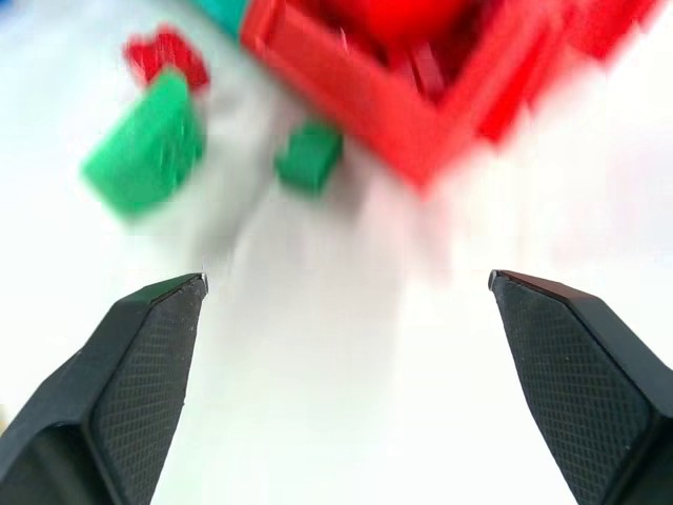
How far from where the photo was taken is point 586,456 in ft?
0.219

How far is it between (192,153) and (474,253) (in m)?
0.136

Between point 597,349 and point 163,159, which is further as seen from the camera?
point 163,159

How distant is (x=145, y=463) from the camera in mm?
67

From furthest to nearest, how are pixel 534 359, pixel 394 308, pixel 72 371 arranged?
pixel 394 308
pixel 534 359
pixel 72 371

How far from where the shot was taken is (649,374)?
60 millimetres

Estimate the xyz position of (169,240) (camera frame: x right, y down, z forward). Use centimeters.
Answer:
(-7.4, -0.5, 19.0)

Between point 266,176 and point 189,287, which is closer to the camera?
point 189,287

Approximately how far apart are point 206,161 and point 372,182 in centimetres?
8.2

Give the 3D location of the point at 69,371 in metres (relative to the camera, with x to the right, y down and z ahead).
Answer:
(-0.038, 0.018, 0.061)

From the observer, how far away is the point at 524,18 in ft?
0.400

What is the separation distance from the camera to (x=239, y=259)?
19.0 cm

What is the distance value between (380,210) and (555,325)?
12.7 cm

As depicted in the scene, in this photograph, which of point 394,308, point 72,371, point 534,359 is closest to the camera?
point 72,371

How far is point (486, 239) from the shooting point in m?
0.186

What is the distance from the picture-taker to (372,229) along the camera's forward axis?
19.3cm

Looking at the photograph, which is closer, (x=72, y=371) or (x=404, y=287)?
(x=72, y=371)

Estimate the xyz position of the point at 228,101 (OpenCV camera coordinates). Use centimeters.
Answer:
(-5.4, -7.9, 22.0)

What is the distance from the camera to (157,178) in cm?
17.9

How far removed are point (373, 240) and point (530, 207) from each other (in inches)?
2.89

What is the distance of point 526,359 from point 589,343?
0.021 metres

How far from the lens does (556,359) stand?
7.5 centimetres

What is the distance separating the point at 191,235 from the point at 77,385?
138mm
